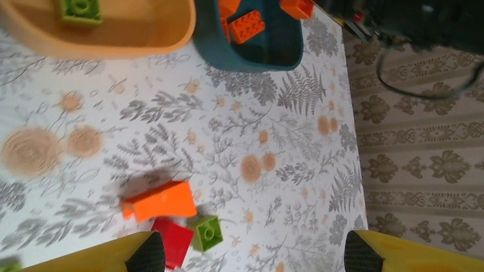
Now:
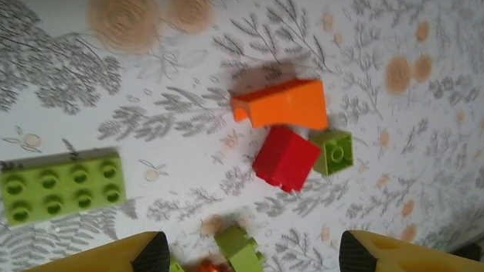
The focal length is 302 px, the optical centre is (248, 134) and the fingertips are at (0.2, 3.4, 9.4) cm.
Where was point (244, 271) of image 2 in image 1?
out of view
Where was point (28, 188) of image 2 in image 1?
out of view
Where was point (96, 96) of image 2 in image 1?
[1, 215]
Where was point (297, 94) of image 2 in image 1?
[170, 193]
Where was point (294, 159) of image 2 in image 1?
[172, 242]
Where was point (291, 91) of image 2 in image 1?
[165, 191]
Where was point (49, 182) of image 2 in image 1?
out of view
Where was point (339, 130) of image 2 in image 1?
[210, 215]
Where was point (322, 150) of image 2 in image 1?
[194, 231]
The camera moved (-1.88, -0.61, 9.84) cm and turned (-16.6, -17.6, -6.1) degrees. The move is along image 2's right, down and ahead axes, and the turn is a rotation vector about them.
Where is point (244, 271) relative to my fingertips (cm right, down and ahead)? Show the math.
In image 1: out of view, so can't triangulate
Estimated depth: about 22.5 cm
Right of the camera = (x - centre x) * depth / focal length = (244 - 248) * 22.5 / 302 = -0.3 cm
Down from the camera = (y - centre y) * depth / focal length = (271 - 134) * 22.5 / 302 = 10.2 cm
Offset = (right, down, depth) - fingertips = (-0.3, 10.2, 22.5) - (0.2, 3.4, 9.4) = (-0.5, 6.8, 13.1) cm
Would closing now pinch that exact spot? no
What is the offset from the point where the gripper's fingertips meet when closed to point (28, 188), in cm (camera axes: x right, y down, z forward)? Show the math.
In image 1: out of view, so can't triangulate
Estimated depth: about 17.0 cm
Right of the camera: about -12.6 cm
Down from the camera: about 3.0 cm
Offset = (right, down, depth) - fingertips = (-12.6, 3.0, 17.0) - (0.2, 3.4, 9.4) = (-12.8, -0.4, 7.6) cm
Would closing now pinch that exact spot? no
